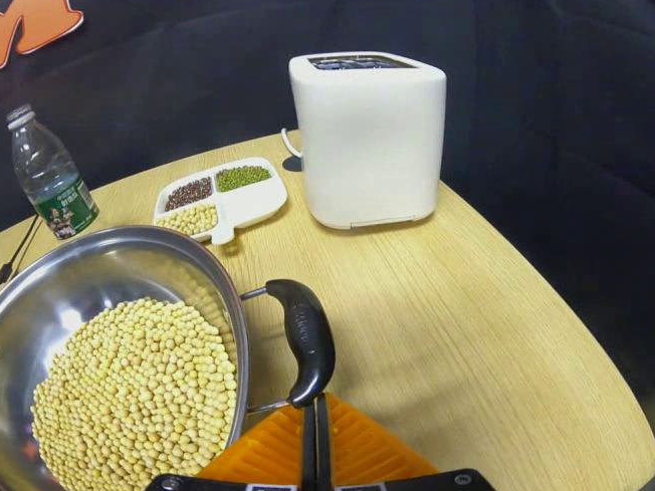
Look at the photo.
How far off is the spot at pixel <503, 91> from whoever took this picture? -> 0.520 m
How far is the spot at pixel <84, 264> from me, looking through this camera? -> 0.216 m
I want the depth gap: how far behind the spot at pixel <338, 378> is the spot at pixel <363, 149>? -> 0.048 m
